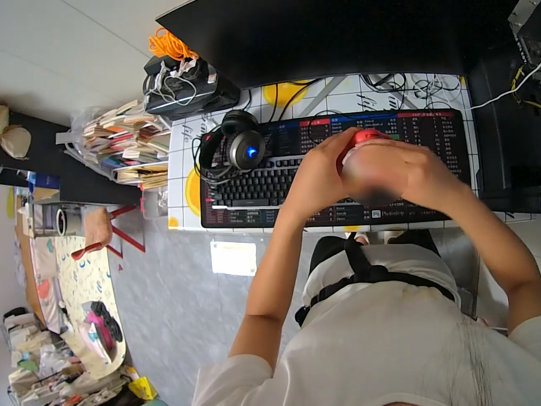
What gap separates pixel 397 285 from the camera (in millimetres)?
322

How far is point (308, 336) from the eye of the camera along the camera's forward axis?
0.255 meters

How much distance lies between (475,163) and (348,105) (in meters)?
0.361

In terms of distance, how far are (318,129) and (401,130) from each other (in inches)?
8.49

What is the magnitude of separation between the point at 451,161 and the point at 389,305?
0.449 m

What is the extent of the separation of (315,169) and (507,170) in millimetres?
420

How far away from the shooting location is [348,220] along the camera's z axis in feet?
1.996

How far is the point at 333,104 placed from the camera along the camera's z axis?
623mm

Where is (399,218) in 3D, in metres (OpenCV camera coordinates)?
(0.308, 0.039, 0.559)

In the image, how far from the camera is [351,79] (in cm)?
60.6

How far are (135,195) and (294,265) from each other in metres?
1.961

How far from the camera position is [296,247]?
1.157ft

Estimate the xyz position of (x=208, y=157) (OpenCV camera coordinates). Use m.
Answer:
(-0.183, -0.129, 0.719)

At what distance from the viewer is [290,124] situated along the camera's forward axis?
66.2 cm

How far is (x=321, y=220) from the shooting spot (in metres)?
0.634

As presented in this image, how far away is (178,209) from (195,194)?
3.96 inches

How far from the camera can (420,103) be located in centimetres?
52.9

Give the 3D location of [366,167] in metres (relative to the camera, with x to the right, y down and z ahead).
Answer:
(0.116, -0.043, 0.294)
